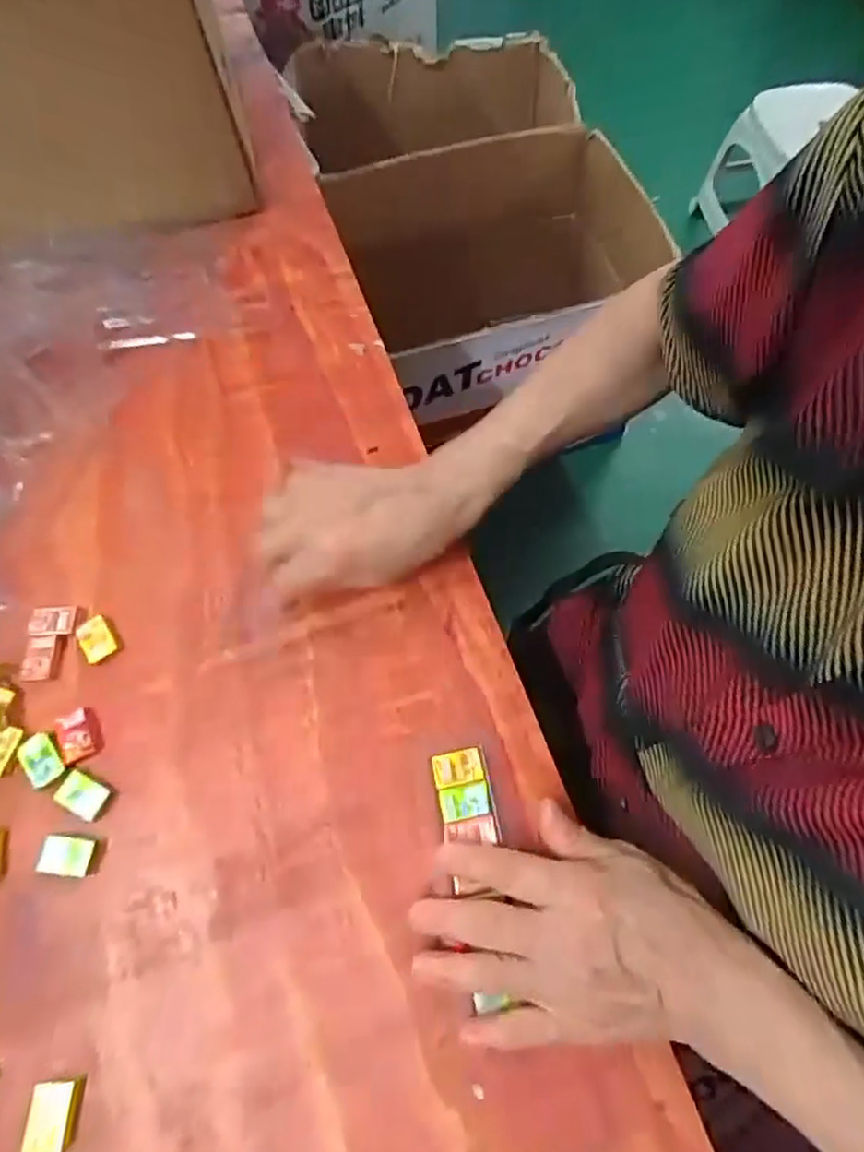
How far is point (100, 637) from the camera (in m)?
0.381
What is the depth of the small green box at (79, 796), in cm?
34.7
